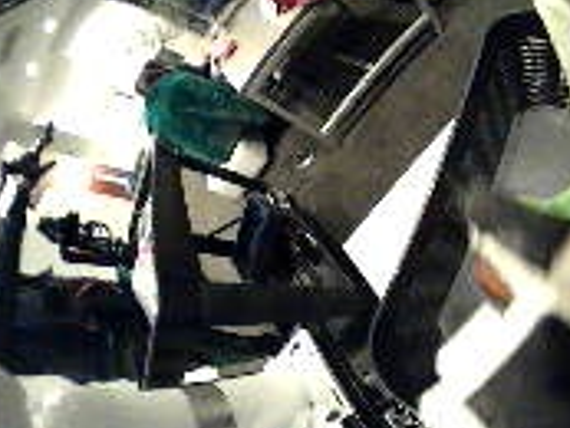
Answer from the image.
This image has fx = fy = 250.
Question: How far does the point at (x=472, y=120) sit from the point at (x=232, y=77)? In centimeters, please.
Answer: It's about 138.5 centimetres.

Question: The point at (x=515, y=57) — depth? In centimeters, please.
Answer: Somewhere near 16.4 centimetres.

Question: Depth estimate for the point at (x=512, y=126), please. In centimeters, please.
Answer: Maybe 21.6 centimetres.

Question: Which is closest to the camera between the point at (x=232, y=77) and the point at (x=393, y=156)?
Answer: Pretty sure it's the point at (x=393, y=156).

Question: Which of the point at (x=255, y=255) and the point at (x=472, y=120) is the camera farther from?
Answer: The point at (x=255, y=255) is the more distant one.

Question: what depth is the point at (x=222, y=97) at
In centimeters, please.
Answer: About 169.8 centimetres.

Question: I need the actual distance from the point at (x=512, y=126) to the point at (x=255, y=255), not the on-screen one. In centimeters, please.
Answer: My estimate is 112.4 centimetres.

